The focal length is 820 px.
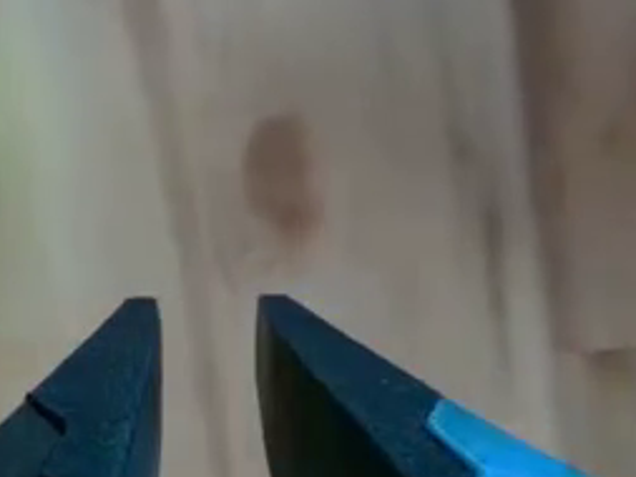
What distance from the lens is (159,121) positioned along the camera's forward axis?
0.224 meters

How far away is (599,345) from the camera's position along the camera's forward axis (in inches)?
9.45

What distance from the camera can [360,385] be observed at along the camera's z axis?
8.1 centimetres

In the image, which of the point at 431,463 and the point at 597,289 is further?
the point at 597,289

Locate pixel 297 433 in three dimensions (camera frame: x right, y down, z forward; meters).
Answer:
(-0.003, 0.020, 0.089)

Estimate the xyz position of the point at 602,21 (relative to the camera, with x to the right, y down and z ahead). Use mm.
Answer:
(70, -56, 226)

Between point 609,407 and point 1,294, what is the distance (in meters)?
0.172

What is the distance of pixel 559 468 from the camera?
0.230 ft

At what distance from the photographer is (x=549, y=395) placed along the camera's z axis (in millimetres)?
242

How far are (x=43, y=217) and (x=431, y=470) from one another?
0.602ft

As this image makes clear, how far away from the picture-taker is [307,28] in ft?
0.728

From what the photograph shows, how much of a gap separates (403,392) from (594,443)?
0.180 metres

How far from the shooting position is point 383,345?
0.779 ft

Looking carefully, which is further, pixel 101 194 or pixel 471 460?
pixel 101 194

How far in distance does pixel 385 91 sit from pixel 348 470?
0.531 ft

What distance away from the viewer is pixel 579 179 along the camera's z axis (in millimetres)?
232

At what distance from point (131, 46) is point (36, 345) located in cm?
9.2

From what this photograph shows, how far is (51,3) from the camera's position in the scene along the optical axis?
0.217 meters

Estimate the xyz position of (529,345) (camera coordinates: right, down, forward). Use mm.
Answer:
(54, 28, 239)

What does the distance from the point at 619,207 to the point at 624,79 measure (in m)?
0.033
